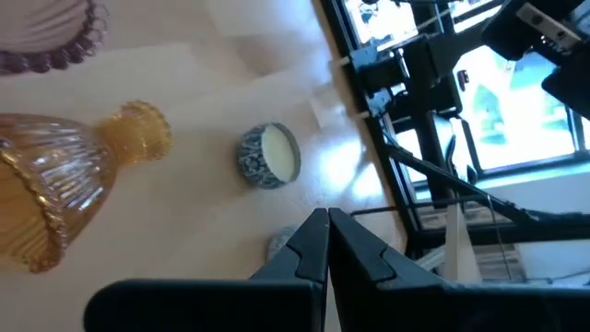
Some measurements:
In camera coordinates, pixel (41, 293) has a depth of 146 mm.
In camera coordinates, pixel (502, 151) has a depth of 3102 mm.
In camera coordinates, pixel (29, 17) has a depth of 101 mm.
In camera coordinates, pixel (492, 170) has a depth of 3229 mm.
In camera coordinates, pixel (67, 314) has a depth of 152 mm.
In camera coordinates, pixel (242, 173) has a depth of 279 mm.
